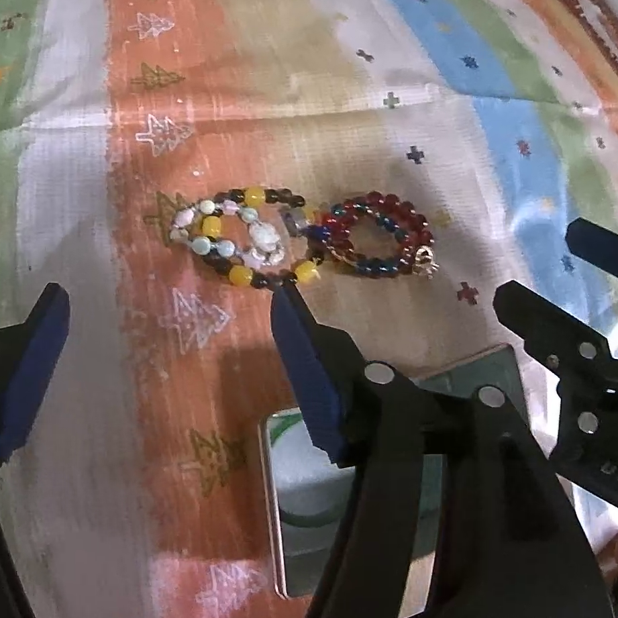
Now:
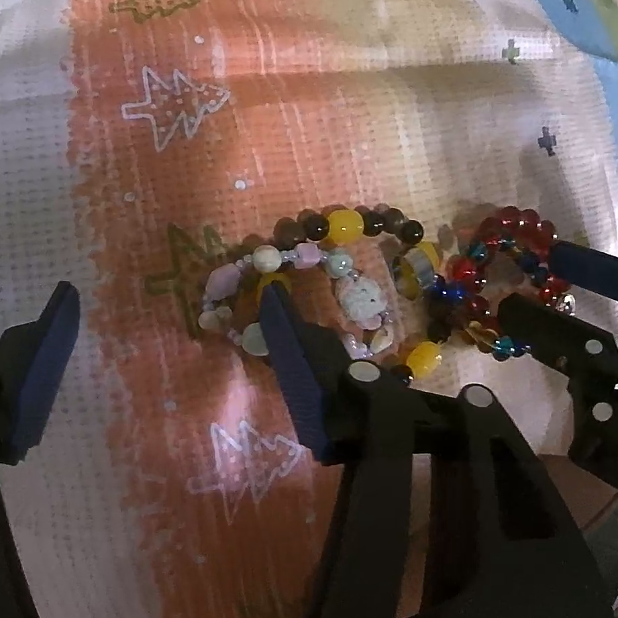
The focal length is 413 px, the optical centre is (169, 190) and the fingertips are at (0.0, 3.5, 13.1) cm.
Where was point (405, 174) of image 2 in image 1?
[296, 172]
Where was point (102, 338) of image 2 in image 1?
[117, 244]
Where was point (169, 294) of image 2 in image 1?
[155, 224]
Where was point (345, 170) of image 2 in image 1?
[258, 169]
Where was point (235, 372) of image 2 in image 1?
[189, 265]
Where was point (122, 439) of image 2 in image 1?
[124, 292]
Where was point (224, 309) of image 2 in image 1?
[184, 231]
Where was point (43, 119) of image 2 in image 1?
[93, 136]
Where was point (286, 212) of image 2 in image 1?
[221, 188]
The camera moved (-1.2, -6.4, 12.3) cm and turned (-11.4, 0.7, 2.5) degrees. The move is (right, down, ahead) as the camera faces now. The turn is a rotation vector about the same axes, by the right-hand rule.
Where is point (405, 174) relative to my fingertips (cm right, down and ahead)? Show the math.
Match in image 1: (296, 172)
Lens distortion: too large to triangulate
Estimated depth ≈ 14.4 cm
Right of the camera ≈ 9.3 cm
Down from the camera ≈ -0.6 cm
Offset = (right, down, depth) - fingertips = (9.3, -0.6, 14.4) - (0.0, 3.5, 13.1) = (9.3, -4.1, 1.3) cm
Is that point where the fingertips would close? no
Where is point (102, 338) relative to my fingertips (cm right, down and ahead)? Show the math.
Match in image 1: (117, 244)
Lens distortion: small
Without the rotation = (117, 244) rotated by (11.4, -0.7, -2.5) degrees = (113, 164)
Shift in y = 164 - 338 = -174 px
Pixels from centre = 164 - 190 = -26 px
Depth = (focal length * move down - pixels from centre * move ahead) / shift = (413 * (-6.4) - (-26) * 12.3) / (-174) = (-2643.2 - (-319.8)) / (-174) = -2323.4 / (-174) = 13.4 cm
Right of the camera ≈ -2.3 cm
Down from the camera ≈ 5.0 cm
Offset = (right, down, depth) - fingertips = (-2.3, 5.0, 13.4) - (0.0, 3.5, 13.1) = (-2.3, 1.5, 0.3) cm
Is that point where the fingertips would close? maybe
